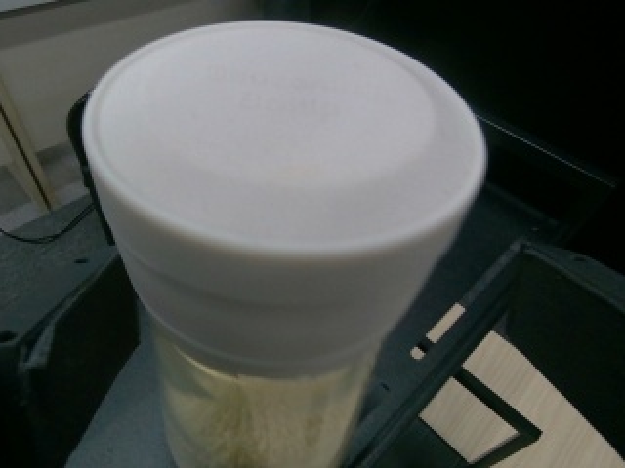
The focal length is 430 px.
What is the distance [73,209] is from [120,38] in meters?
0.696

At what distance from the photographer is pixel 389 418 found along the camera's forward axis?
0.167 m

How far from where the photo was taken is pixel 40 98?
4.902 feet

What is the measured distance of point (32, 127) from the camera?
152.4 cm

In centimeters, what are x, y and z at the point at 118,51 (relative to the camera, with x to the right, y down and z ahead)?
(-76.4, -71.8, 160.7)

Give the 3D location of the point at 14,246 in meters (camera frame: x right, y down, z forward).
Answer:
(-1.087, 0.047, 1.463)

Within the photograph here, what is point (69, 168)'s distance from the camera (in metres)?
1.673

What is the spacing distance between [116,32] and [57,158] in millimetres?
551

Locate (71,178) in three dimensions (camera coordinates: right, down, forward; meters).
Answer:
(-1.001, -0.231, 1.684)

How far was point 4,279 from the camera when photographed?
4.481 feet

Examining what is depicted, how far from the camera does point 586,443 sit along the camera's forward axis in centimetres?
48.6

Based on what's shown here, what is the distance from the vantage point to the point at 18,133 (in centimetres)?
148.8

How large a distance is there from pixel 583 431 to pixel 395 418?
1.474 feet

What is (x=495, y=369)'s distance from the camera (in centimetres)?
53.6

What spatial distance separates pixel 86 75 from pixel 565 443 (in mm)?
1792

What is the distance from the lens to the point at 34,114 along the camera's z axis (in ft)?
4.940
